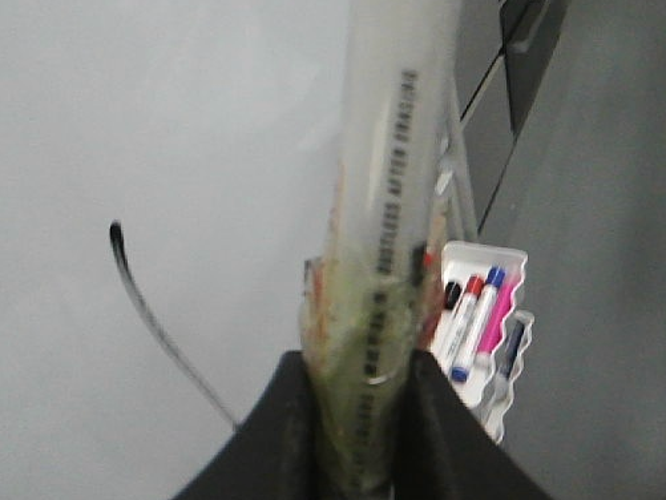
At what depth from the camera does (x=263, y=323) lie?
0.383 m

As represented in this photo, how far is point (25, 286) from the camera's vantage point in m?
0.243

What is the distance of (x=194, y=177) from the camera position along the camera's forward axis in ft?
1.040

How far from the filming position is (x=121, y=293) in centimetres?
28.3

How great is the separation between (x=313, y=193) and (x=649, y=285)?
54.13 inches

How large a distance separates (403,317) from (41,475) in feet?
0.701

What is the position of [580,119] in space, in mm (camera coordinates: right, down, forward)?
(857, -453, 2225)

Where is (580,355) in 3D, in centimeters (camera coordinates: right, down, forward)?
(54.1, 23.0, 143.5)

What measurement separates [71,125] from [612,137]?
6.938ft

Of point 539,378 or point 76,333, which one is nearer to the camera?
point 76,333

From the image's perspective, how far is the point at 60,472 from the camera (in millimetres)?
266

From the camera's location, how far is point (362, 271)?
9.3 cm

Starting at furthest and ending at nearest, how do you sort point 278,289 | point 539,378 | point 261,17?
point 539,378
point 278,289
point 261,17

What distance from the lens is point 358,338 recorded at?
0.317 feet

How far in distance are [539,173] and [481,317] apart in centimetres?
153.3

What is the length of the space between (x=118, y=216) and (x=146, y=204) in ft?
0.053

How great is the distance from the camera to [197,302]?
1.077 feet

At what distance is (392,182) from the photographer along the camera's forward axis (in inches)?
3.46

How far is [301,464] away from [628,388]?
1422mm

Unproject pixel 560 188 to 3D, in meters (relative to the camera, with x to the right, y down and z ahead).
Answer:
(0.681, -0.185, 1.935)

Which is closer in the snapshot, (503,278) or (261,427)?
(261,427)

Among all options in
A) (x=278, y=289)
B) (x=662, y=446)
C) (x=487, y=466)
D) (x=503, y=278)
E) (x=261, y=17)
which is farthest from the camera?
(x=662, y=446)

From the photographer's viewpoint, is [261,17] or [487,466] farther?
[261,17]
